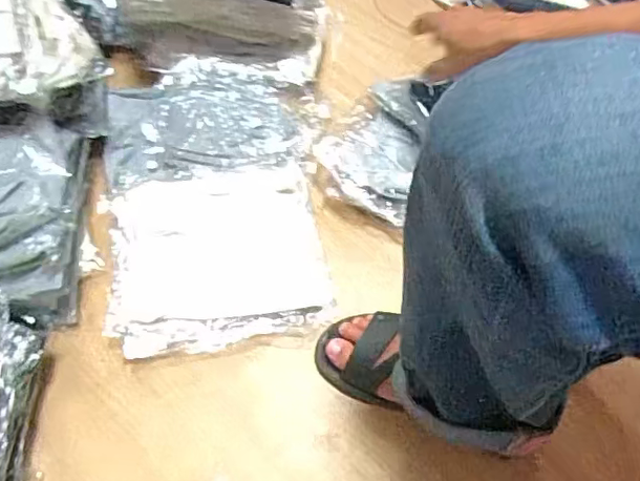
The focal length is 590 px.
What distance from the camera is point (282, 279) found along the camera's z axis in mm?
721

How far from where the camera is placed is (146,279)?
68.5cm

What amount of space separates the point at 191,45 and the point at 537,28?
0.481 m

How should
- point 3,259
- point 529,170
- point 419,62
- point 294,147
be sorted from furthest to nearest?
point 419,62
point 294,147
point 3,259
point 529,170

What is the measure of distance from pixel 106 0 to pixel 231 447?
2.139 ft

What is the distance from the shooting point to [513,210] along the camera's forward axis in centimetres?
25.6

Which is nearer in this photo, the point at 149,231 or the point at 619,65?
the point at 619,65

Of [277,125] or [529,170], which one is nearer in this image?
[529,170]

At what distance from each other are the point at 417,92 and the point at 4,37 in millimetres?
486

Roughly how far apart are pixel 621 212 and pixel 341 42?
2.440ft

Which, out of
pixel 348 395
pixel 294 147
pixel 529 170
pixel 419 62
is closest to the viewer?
pixel 529 170

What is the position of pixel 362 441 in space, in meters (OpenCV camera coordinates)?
(0.048, 0.226, 0.661)

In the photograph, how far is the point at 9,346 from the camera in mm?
605

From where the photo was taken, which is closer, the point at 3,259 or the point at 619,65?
the point at 619,65

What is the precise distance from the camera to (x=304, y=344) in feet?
2.297

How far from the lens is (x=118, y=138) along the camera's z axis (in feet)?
2.627

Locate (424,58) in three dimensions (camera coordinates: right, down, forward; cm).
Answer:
(16.4, -28.6, 92.4)

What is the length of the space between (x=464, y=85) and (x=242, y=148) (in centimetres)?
52.5

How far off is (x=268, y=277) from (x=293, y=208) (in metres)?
0.093

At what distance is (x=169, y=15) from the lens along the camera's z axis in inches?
30.31

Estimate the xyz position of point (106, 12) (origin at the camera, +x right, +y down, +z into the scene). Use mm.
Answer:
(-309, -330, 850)

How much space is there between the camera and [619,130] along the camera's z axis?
0.235 m

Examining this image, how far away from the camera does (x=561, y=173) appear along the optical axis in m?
0.238
